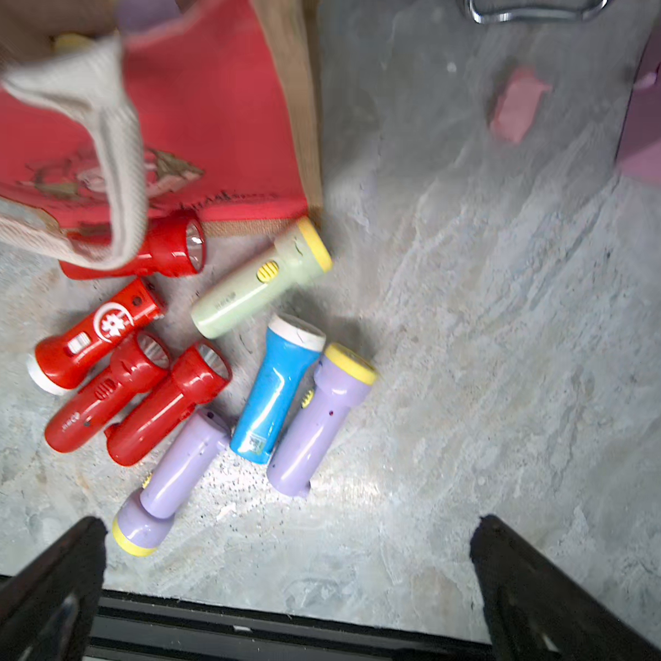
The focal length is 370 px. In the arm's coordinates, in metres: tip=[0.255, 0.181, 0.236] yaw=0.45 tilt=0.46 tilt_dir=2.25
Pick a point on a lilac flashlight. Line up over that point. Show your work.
Lilac flashlight: pixel (343, 375)
Spot straight below the gripper: (309, 389)
Offset right in the image ≈ 0.026 m
Offset up in the image ≈ 0.012 m
Image right, in the arm's axes = (cos(yaw), sin(yaw)) = (cos(0.45), sin(0.45)) = (0.900, 0.435)
Image up, in the arm's axes = (-sin(yaw), cos(yaw)) = (-0.435, 0.900)
Move = offset right · image right + offset up · image up = 0.026 · (0.900, 0.435) + 0.012 · (-0.435, 0.900) = (0.018, 0.022) m
Goal = tip + move = (0.255, 0.181) + (0.018, 0.022) = (0.273, 0.203) m
Length of the move = √(0.018² + 0.022²) = 0.028 m
Already lined up (within 0.02 m)? 0.028 ≥ 0.02, so no
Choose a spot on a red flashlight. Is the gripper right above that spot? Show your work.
Red flashlight: pixel (200, 375)
Spot straight below the gripper: (309, 389)
Offset right in the image ≈ -0.089 m
Offset up in the image ≈ 0.010 m
Image right, in the arm's axes = (cos(yaw), sin(yaw)) = (cos(0.45), sin(0.45)) = (0.900, 0.435)
Image up, in the arm's axes = (-sin(yaw), cos(yaw)) = (-0.435, 0.900)
Move = offset right · image right + offset up · image up = -0.089 · (0.900, 0.435) + 0.010 · (-0.435, 0.900) = (-0.084, -0.030) m
Goal = tip + move = (0.255, 0.181) + (-0.084, -0.030) = (0.171, 0.151) m
Length of the move = √((-0.084)² + (-0.030)²) = 0.089 m
Lined up (within 0.02 m)? 0.089 ≥ 0.02, so no
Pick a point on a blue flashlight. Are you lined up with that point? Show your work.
Blue flashlight: pixel (295, 340)
Spot straight below the gripper: (309, 389)
Offset right in the image ≈ -0.011 m
Offset up in the image ≈ 0.037 m
Image right, in the arm's axes = (cos(yaw), sin(yaw)) = (cos(0.45), sin(0.45)) = (0.900, 0.435)
Image up, in the arm's axes = (-sin(yaw), cos(yaw)) = (-0.435, 0.900)
Move = offset right · image right + offset up · image up = -0.011 · (0.900, 0.435) + 0.037 · (-0.435, 0.900) = (-0.026, 0.029) m
Goal = tip + move = (0.255, 0.181) + (-0.026, 0.029) = (0.229, 0.210) m
Length of the move = √((-0.026)² + 0.029²) = 0.039 m
Lined up (within 0.02 m)? 0.039 ≥ 0.02, so no
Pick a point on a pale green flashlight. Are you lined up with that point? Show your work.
Pale green flashlight: pixel (295, 260)
Spot straight below the gripper: (309, 389)
Offset right in the image ≈ -0.012 m
Offset up in the image ≈ 0.096 m
Image right, in the arm's axes = (cos(yaw), sin(yaw)) = (cos(0.45), sin(0.45)) = (0.900, 0.435)
Image up, in the arm's axes = (-sin(yaw), cos(yaw)) = (-0.435, 0.900)
Move = offset right · image right + offset up · image up = -0.012 · (0.900, 0.435) + 0.096 · (-0.435, 0.900) = (-0.053, 0.081) m
Goal = tip + move = (0.255, 0.181) + (-0.053, 0.081) = (0.202, 0.262) m
Length of the move = √((-0.053)² + 0.081²) = 0.097 m
Lined up (within 0.02 m)? 0.097 ≥ 0.02, so no
